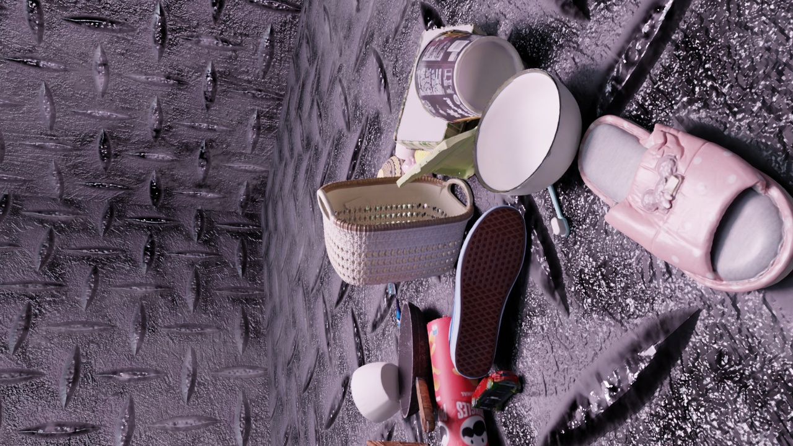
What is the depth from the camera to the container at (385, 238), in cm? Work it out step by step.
Edges: (319, 209), (473, 209)
True size across the line of sight ≈ 25.5 cm
Apparent size = 473 - 319 = 154 px
Focal length ≈ 570 px
Distance = focal length * true size / apparent size = 570 * 25.5 / 154 = 94.4 cm
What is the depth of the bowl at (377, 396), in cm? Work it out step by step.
Edges: (374, 362), (375, 422)
True size across the line of sight ≈ 11.8 cm
Apparent size = sqrt((375 - 374)^2 + (422 - 362)^2) = 60 px
Distance = focal length * true size / apparent size = 570 * 11.8 / 60 = 112.1 cm
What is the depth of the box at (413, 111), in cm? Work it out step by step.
Edges: (455, 26), (421, 150)
True size across the line of sight ≈ 20.8 cm
Apparent size = sqrt((455 - 421)^2 + (150 - 26)^2) = 129 px
Distance = focal length * true size / apparent size = 570 * 20.8 / 129 = 91.9 cm
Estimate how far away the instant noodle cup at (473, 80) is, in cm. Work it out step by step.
Edges: (414, 69), (523, 69)
True size across the line of sight ≈ 15.4 cm
Apparent size = 523 - 414 = 109 px
Distance = focal length * true size / apparent size = 570 * 15.4 / 109 = 80.5 cm
